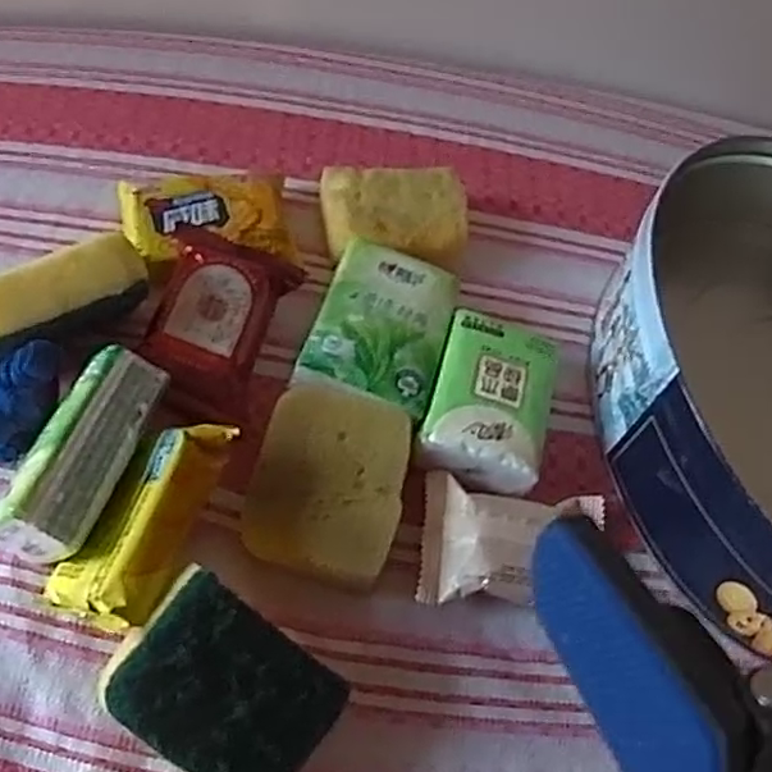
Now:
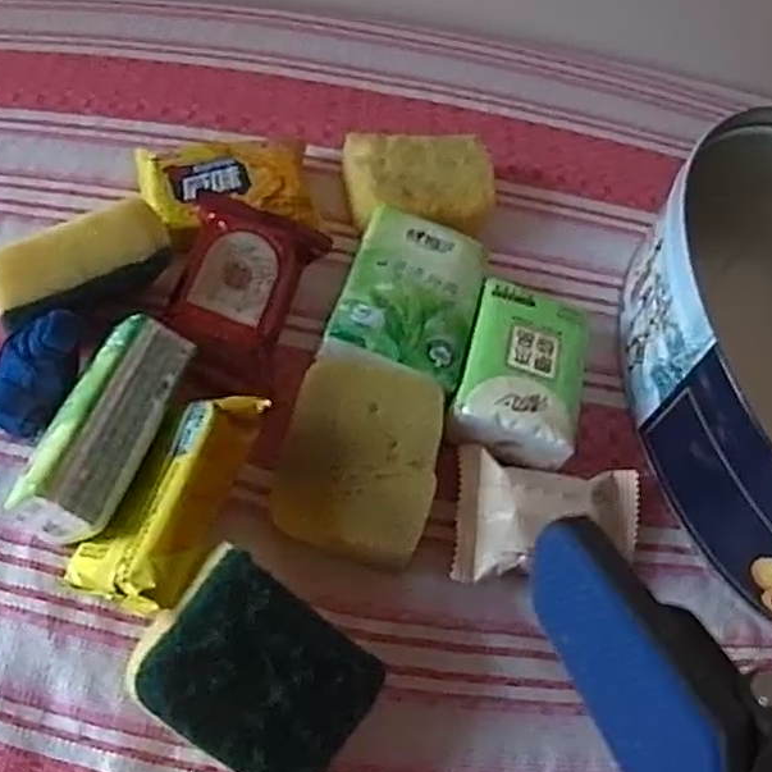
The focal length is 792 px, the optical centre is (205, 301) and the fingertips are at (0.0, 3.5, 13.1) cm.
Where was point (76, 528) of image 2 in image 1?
[53, 548]
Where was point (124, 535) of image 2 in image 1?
[98, 556]
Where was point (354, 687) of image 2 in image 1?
[317, 704]
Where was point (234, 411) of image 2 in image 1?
[204, 439]
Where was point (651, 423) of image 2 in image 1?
[617, 449]
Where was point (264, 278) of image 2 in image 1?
[238, 310]
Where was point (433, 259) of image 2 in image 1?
[404, 291]
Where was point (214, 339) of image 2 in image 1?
[188, 369]
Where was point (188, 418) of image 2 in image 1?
[161, 445]
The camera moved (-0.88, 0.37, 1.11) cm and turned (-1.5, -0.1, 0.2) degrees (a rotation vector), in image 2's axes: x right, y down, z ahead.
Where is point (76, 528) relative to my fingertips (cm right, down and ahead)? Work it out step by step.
Same point in image 1: (53, 548)
Lens distortion: too large to triangulate
Depth ≈ 23.1 cm
Right of the camera ≈ -3.9 cm
Down from the camera ≈ 6.9 cm
Offset = (right, down, depth) - fingertips = (-3.9, 6.9, 23.1) - (0.0, 3.5, 13.1) = (-3.9, 3.4, 10.0) cm
Would closing now pinch that exact spot? no
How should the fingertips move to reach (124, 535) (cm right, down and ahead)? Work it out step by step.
Same point in image 1: (98, 556)
Lens distortion: too large to triangulate
Depth ≈ 23.3 cm
Right of the camera ≈ -2.5 cm
Down from the camera ≈ 7.1 cm
Offset = (right, down, depth) - fingertips = (-2.5, 7.1, 23.3) - (0.0, 3.5, 13.1) = (-2.5, 3.6, 10.2) cm
Would closing now pinch that exact spot? no
